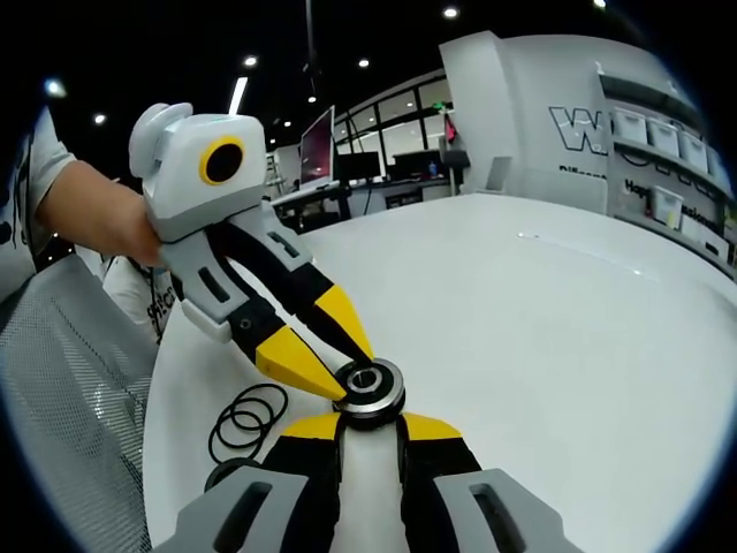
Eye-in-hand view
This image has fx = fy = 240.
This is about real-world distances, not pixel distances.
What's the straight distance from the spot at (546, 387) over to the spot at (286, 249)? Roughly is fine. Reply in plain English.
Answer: The spot at (546, 387) and the spot at (286, 249) are 0.19 m apart.
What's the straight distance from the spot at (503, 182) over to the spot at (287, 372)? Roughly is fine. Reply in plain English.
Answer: The spot at (503, 182) and the spot at (287, 372) are 2.24 m apart.
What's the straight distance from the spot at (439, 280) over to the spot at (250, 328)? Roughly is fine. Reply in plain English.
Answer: The spot at (439, 280) and the spot at (250, 328) are 0.21 m apart.
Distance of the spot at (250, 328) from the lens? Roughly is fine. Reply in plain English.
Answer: From the lens, the spot at (250, 328) is about 0.10 m away.
